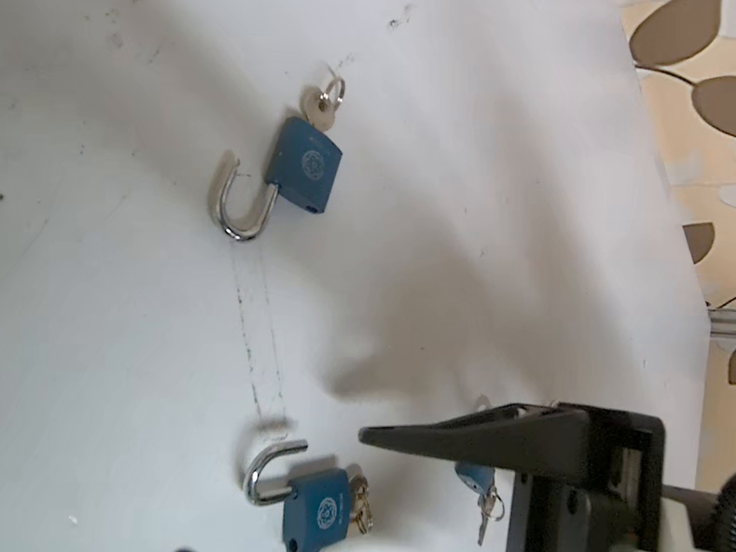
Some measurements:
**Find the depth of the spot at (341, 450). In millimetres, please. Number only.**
239

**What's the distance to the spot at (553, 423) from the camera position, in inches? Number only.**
7.9

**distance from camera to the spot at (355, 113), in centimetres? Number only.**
24.3

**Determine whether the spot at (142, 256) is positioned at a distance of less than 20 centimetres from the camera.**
Yes

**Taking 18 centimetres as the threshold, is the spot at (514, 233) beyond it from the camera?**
Yes

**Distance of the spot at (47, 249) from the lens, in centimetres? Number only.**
15.5

